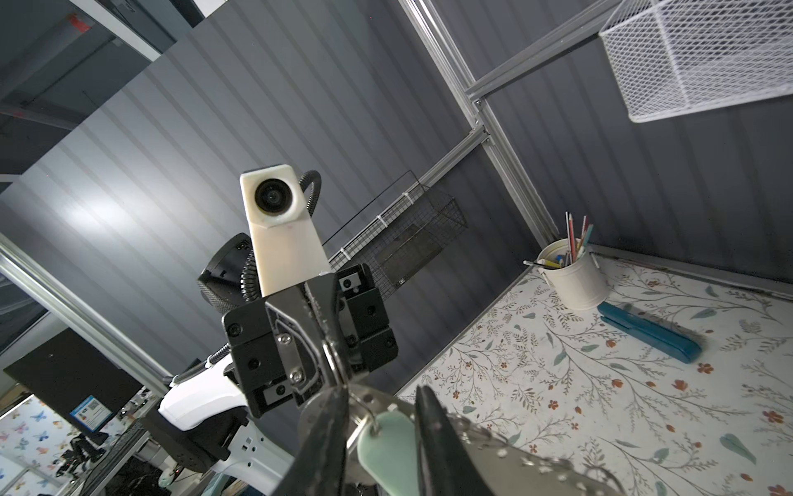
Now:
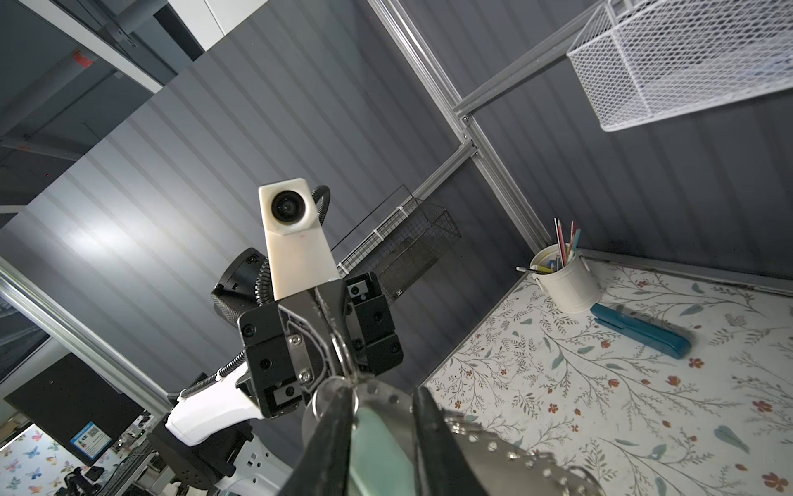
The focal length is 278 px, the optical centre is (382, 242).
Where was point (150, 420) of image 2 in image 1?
[150, 394]
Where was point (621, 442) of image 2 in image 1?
[622, 443]
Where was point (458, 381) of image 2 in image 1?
[457, 371]
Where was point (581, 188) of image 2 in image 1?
[596, 181]
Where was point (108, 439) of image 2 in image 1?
[108, 412]
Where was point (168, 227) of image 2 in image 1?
[166, 204]
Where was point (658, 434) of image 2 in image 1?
[661, 437]
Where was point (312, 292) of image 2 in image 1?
moved
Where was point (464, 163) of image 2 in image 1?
[474, 149]
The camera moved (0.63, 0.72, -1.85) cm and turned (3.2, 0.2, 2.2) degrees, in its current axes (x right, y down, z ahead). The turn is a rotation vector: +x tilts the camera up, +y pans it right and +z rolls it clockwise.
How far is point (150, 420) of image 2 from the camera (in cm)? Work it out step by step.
Same point in image 1: (150, 394)
Lens distortion: small, but non-square pixels can throw off triangulation
Depth: about 66.8 cm
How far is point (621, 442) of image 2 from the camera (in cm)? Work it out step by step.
Same point in image 1: (622, 443)
Lens distortion: small, but non-square pixels can throw off triangulation
Depth: about 40.8 cm
